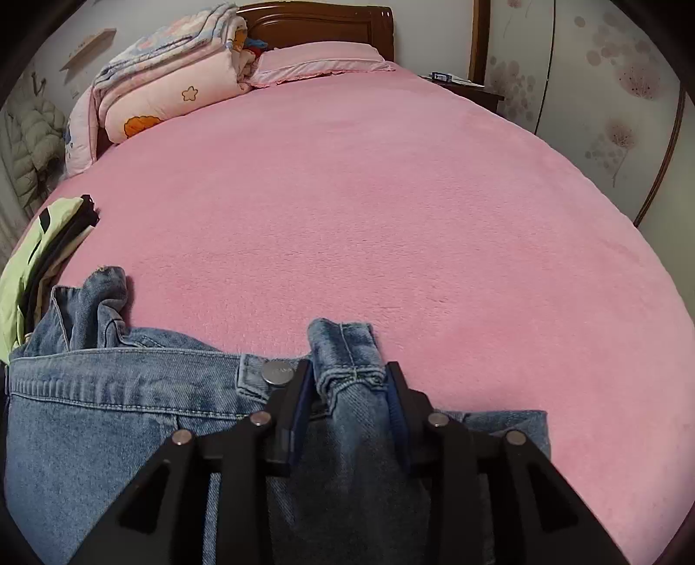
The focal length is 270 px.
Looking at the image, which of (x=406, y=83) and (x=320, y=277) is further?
(x=406, y=83)

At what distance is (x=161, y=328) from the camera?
14.1 cm

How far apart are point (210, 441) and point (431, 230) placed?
183mm

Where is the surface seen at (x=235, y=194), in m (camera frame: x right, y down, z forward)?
(-0.113, -0.105, 0.234)

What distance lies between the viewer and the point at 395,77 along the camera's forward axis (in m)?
0.72

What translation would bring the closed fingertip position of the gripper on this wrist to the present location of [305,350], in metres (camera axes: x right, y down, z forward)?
(-0.023, -0.010, 0.004)

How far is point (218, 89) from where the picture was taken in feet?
2.09

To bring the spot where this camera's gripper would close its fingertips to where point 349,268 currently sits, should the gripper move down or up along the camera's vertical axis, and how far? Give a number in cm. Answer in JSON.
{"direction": "up", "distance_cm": 5.5}

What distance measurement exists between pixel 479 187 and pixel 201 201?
0.28 meters

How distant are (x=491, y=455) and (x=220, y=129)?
604 mm

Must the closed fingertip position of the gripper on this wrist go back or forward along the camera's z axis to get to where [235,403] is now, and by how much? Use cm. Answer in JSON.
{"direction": "back", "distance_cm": 2.2}

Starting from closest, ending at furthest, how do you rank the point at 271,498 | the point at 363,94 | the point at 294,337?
1. the point at 271,498
2. the point at 294,337
3. the point at 363,94

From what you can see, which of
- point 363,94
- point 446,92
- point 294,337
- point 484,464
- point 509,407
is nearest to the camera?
point 484,464

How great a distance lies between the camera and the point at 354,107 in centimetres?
42.0

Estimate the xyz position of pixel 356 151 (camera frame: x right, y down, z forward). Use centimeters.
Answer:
(0.9, -17.1, 27.5)

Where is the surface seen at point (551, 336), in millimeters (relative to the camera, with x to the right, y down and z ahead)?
(121, 22, 124)

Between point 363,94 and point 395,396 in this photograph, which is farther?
point 363,94

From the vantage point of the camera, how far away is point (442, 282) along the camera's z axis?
0.15 meters

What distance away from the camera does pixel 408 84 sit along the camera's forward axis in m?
0.62

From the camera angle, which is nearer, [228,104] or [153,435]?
[153,435]

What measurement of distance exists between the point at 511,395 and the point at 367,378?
74mm

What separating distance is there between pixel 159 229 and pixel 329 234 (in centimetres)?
18.0

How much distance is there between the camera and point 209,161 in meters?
0.30

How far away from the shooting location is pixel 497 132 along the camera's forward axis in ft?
1.13

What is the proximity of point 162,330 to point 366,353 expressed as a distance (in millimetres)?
122

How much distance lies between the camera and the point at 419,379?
12.0 centimetres

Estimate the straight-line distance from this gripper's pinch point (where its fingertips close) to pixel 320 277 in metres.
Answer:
0.06
